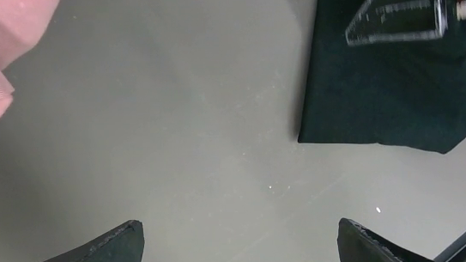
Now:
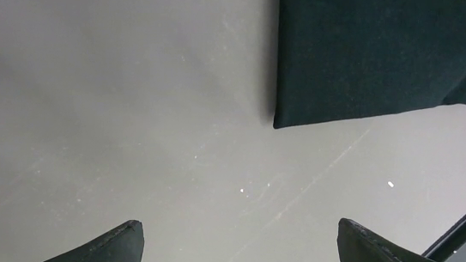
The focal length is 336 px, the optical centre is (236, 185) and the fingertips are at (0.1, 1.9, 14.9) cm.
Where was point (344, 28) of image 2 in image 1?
[346, 83]
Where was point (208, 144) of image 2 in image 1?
[253, 147]
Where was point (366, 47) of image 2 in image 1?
[361, 96]
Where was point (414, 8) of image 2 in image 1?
[392, 78]
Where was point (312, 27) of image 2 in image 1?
[327, 79]
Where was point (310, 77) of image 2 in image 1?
[324, 109]
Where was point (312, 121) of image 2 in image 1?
[324, 141]
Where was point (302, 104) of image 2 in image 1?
[318, 125]
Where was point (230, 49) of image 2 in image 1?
[276, 88]
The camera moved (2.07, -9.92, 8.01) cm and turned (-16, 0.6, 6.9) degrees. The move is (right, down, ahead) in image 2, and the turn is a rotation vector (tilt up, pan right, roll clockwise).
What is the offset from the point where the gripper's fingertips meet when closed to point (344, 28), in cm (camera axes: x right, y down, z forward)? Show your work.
In image 1: (346, 83)
Lens distortion: small
With the camera's turn undone = (346, 83) rotated by (16, -0.6, -6.9) degrees = (337, -47)
Parallax in y = -47 − 28 = -75 px
Pixels from centre = -47 − 185 = -232 px
Depth = (focal length × move down − pixels from centre × move ahead) ÷ parallax = (336 × (-9.92) − (-232) × 8.01) ÷ (-75) = (-3333.12 − (-1858.32)) ÷ (-75) = -1474.8 ÷ (-75) = 19.7 cm
Right of the camera = (x − centre x) × depth ÷ focal length = (344 − 236) × 19.7 ÷ 336 = 6.3 cm
Down from the camera = (y − centre y) × depth ÷ focal length = (28 − 185) × 19.7 ÷ 336 = -9.2 cm
From the fingertips = (right, down, depth) − fingertips = (6.3, -9.2, 19.7) − (0.1, 1.9, 14.9) = (6.2, -11.1, 4.8) cm
Would closing now pinch that exact spot? no
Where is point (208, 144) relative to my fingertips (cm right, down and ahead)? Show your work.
In image 1: (253, 147)
Lens distortion: small
With the camera's turn undone = (253, 147) rotated by (16, -0.6, -6.9) degrees = (240, 45)
Parallax in y = 45 − 144 = -99 px
Pixels from centre = 45 − 185 = -140 px
Depth = (focal length × move down − pixels from centre × move ahead) ÷ parallax = (336 × (-9.92) − (-140) × 8.01) ÷ (-99) = (-3333.12 − (-1121.4)) ÷ (-99) = -2211.72 ÷ (-99) = 22.3 cm
Right of the camera = (x − centre x) × depth ÷ focal length = (208 − 236) × 22.3 ÷ 336 = -1.9 cm
Down from the camera = (y − centre y) × depth ÷ focal length = (144 − 185) × 22.3 ÷ 336 = -2.7 cm
From the fingertips = (right, down, depth) − fingertips = (-1.9, -2.7, 22.3) − (0.1, 1.9, 14.9) = (-2.0, -4.6, 7.4) cm
Would closing now pinch that exact spot? no
